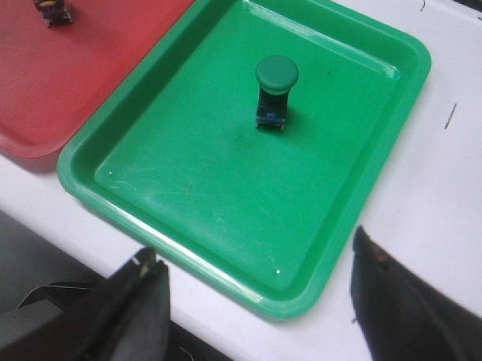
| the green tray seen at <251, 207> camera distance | 36.9 cm |
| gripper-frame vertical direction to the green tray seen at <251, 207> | Down |
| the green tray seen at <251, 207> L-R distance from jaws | Left 0.4 cm |
